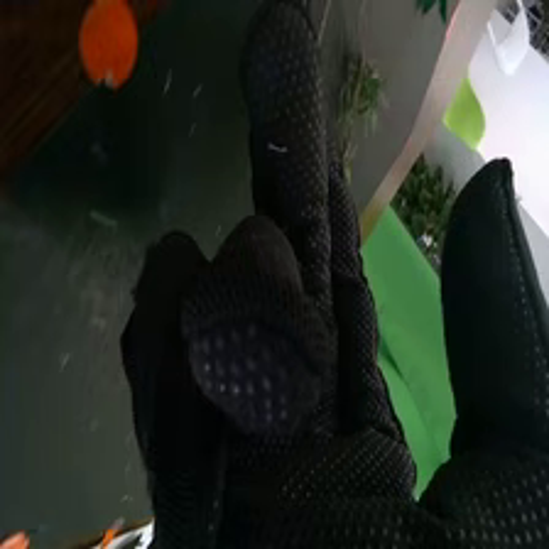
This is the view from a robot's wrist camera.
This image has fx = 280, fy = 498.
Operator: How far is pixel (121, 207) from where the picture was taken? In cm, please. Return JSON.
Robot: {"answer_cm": 9.2}
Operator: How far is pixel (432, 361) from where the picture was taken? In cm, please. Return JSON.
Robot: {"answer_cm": 131.4}
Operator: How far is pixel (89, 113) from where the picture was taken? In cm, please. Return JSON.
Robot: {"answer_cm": 7.3}
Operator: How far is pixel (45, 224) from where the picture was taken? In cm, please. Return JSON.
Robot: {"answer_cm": 7.7}
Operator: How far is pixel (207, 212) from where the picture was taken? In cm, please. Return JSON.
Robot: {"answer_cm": 12.6}
